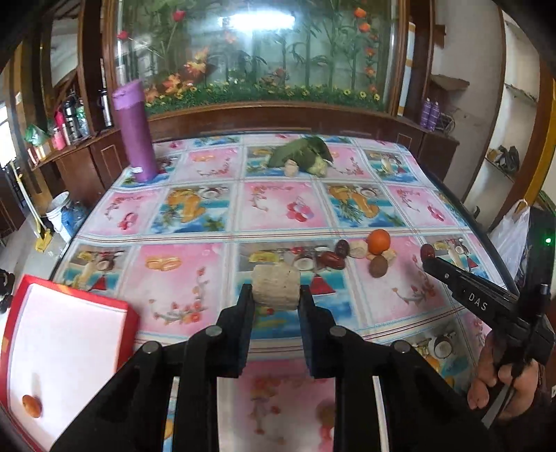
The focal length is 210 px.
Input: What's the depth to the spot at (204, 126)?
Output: 1077 millimeters
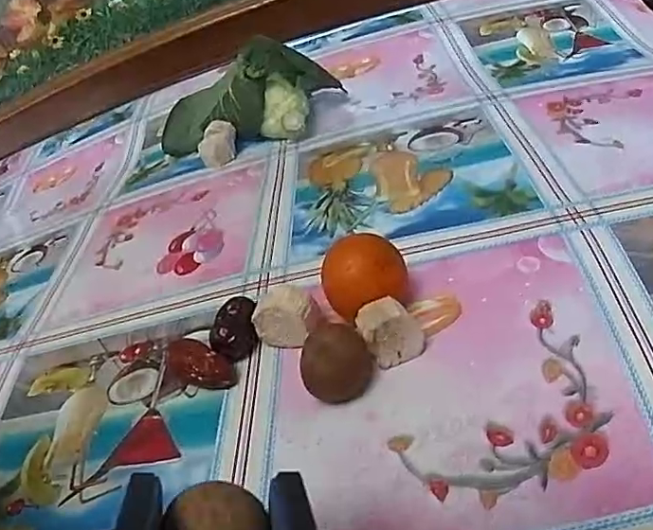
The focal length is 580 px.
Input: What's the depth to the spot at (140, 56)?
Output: 1185 millimeters
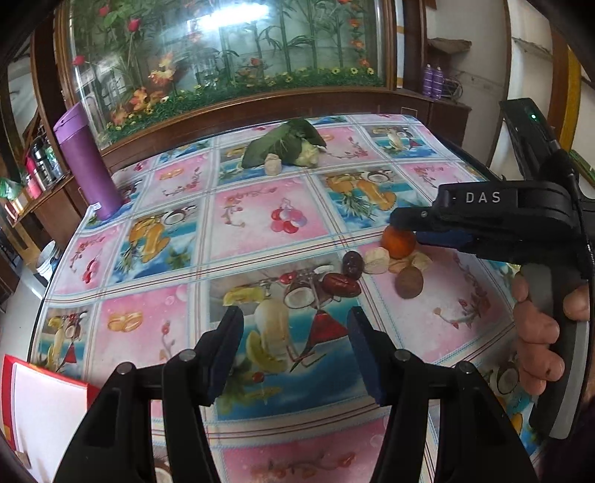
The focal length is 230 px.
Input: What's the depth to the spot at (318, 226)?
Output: 240 millimeters
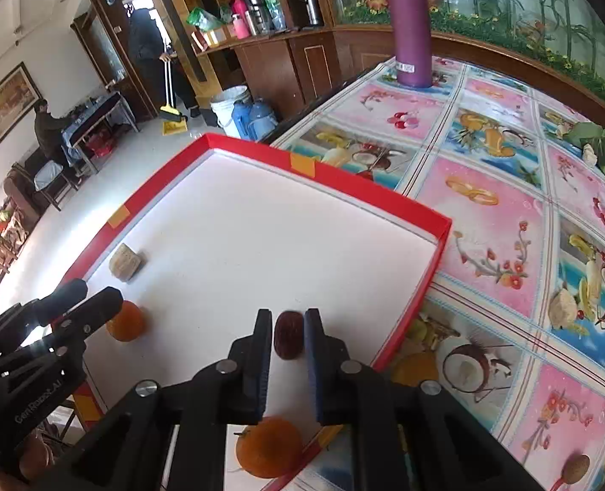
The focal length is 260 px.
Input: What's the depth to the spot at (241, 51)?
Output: 1216 millimeters
